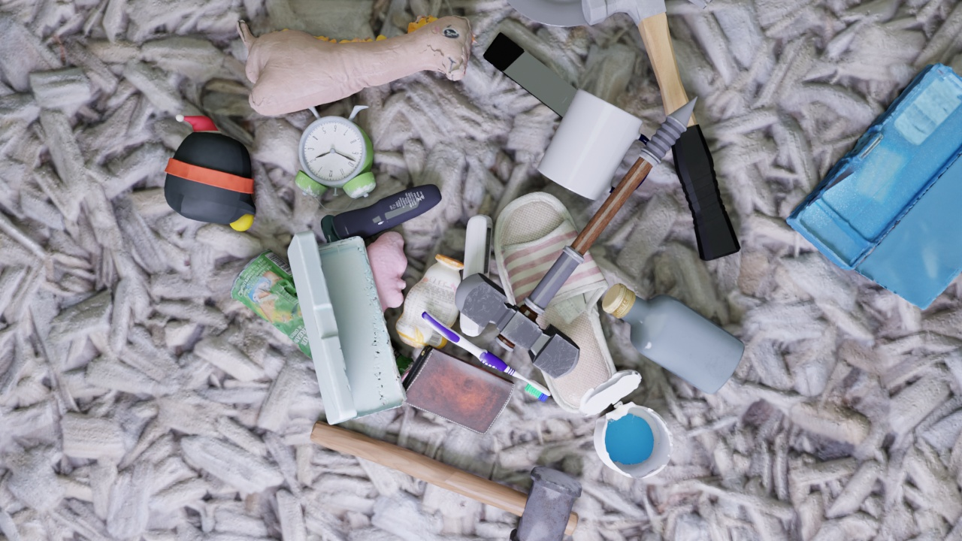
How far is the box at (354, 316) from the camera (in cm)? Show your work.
Edges: (311, 232), (361, 416)
Actual size across the line of sight ≈ 20.5 cm
Size in the image = √((361 − 311)² + (416 − 232)²) = 191 px
Focal length ≈ 690 px
Distance = focal length × actual size ÷ size in the image = 690 × 20.5 ÷ 191 = 74.1 cm
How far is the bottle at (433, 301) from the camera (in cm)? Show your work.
Edges: (449, 257), (416, 348)
Actual size across the line of sight ≈ 11.1 cm
Size in the image = √((449 − 416)² + (348 − 257)²) = 97 px
Distance = focal length × actual size ÷ size in the image = 690 × 11.1 ÷ 97 = 79.0 cm
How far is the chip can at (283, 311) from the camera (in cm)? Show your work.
Edges: (252, 259), (401, 374)
Actual size across the line of sight ≈ 21.7 cm
Size in the image = √((401 − 252)² + (374 − 259)²) = 188 px
Distance = focal length × actual size ÷ size in the image = 690 × 21.7 ÷ 188 = 79.6 cm
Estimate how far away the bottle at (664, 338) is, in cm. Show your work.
Edges: (606, 291), (734, 372)
Actual size across the line of sight ≈ 16.7 cm
Size in the image = √((734 − 606)² + (372 − 291)²) = 151 px
Distance = focal length × actual size ÷ size in the image = 690 × 16.7 ÷ 151 = 76.3 cm
